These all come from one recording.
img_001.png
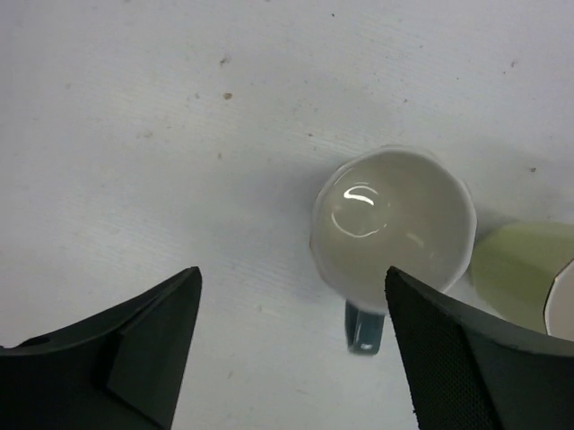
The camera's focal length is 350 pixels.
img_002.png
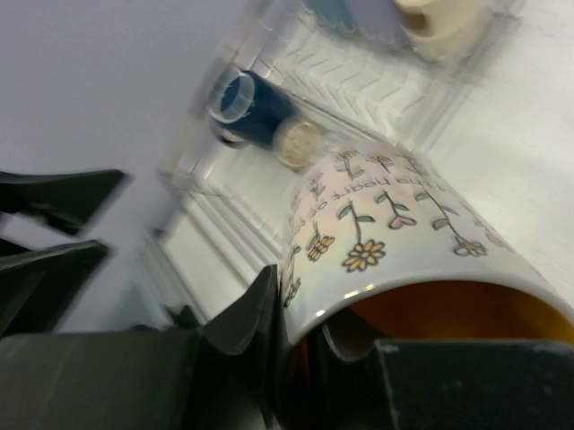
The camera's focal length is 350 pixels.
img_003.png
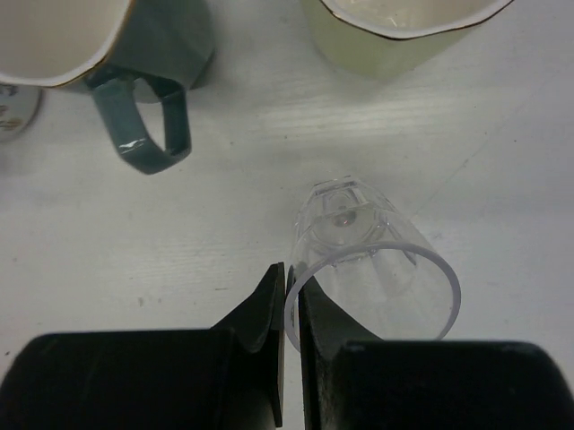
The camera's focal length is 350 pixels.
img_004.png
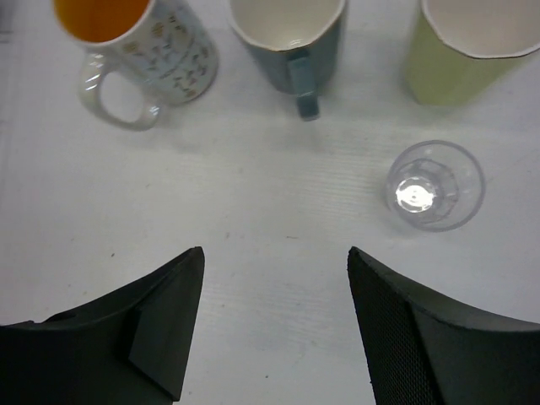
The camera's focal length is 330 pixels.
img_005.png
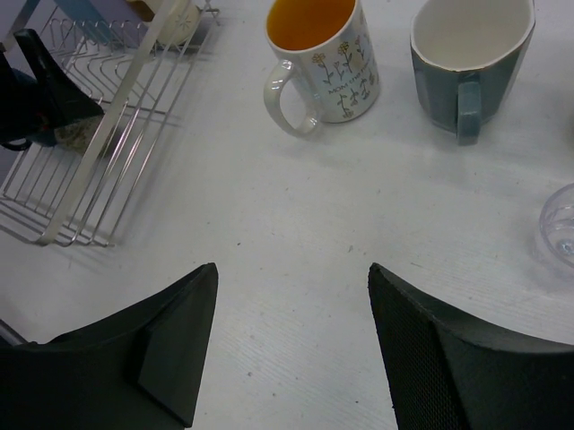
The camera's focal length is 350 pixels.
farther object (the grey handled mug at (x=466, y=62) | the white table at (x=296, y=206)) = white table
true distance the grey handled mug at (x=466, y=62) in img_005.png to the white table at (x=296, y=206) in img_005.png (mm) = 207
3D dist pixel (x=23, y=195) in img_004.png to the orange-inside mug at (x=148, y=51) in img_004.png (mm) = 252
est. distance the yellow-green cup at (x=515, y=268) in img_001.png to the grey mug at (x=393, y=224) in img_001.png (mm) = 90
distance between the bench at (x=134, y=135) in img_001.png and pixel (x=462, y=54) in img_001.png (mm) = 269
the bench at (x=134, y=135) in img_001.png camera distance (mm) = 287
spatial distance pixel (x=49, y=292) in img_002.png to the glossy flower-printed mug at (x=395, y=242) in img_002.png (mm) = 187
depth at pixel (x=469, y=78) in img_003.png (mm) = 209
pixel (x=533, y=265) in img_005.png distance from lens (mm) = 289
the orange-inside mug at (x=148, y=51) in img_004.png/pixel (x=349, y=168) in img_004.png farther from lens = pixel (x=349, y=168) in img_004.png
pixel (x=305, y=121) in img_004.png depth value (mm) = 320
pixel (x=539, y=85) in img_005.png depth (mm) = 328
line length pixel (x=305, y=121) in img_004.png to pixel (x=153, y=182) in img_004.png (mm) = 166
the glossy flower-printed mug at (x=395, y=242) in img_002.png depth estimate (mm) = 100
